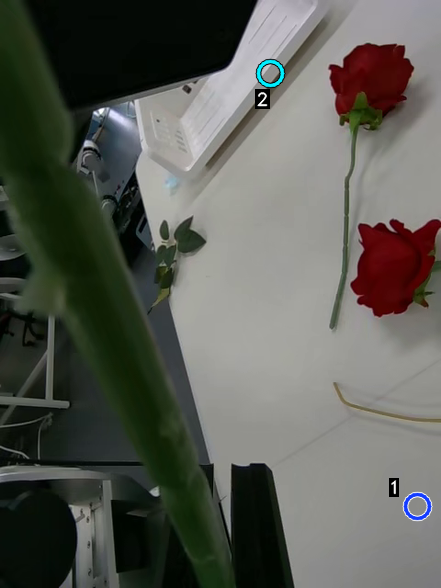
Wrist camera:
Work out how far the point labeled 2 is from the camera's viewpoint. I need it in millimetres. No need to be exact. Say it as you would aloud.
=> Five hundred sixty-six millimetres.
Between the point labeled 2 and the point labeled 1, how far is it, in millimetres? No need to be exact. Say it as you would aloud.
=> Five hundred ninety-eight millimetres.
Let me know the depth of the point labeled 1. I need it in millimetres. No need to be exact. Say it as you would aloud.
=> Two hundred ninety-six millimetres.
